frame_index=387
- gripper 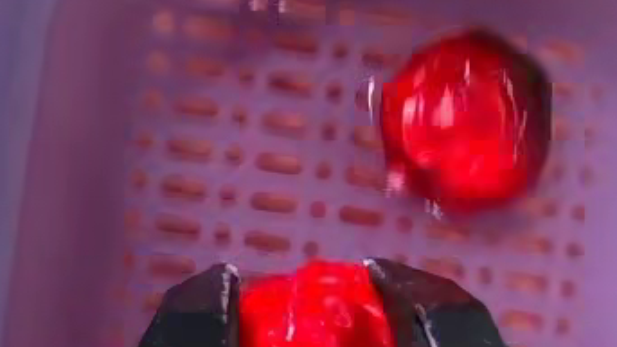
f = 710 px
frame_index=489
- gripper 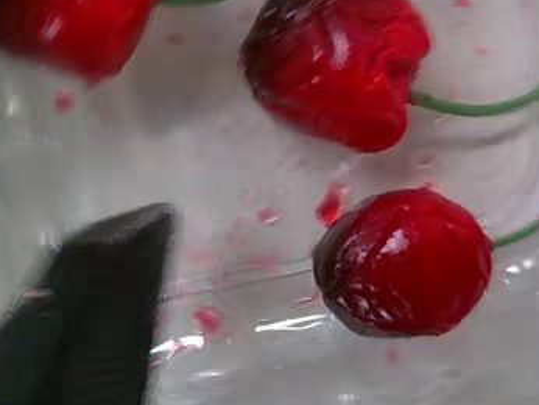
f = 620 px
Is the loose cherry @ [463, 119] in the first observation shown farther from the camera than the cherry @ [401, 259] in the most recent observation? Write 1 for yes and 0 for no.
1

